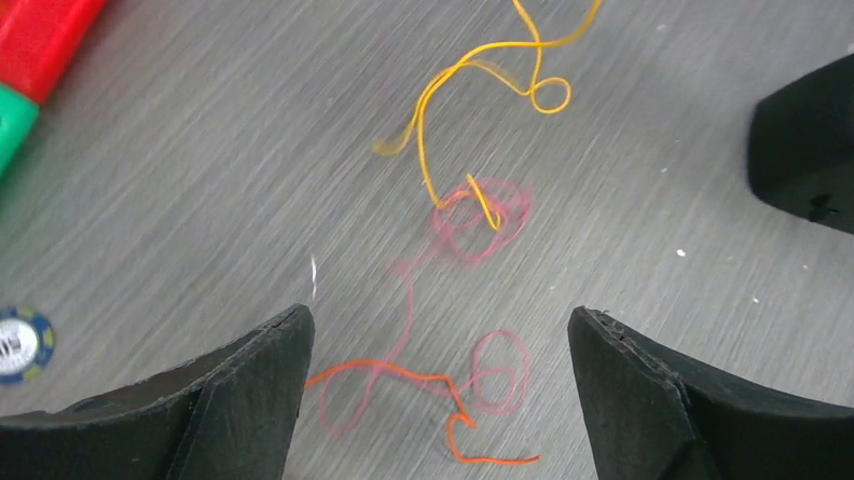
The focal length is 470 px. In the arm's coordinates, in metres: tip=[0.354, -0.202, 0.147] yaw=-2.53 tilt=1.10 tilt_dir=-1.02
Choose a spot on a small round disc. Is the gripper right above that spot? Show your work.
Small round disc: at (27, 333)
Going straight down, the gripper lands at: (422, 341)
Error right in the picture ≈ -0.211 m
Error up in the picture ≈ 0.001 m
Picture right, in the arm's axes = (cos(yaw), sin(yaw)) = (cos(-2.53), sin(-2.53)) = (-0.819, -0.574)
Picture up, in the arm's axes = (-sin(yaw), cos(yaw)) = (0.574, -0.819)
Move = error right × picture right + error up × picture up = -0.211 × (-0.819, -0.574) + 0.001 × (0.574, -0.819) = (0.173, 0.120) m
Target = tip + move = (0.354, -0.202) + (0.173, 0.120) = (0.527, -0.082) m
Length of the move = √(0.173² + 0.120²) = 0.211 m
Lined up (within 0.02 m)? 0.211 ≥ 0.02, so no
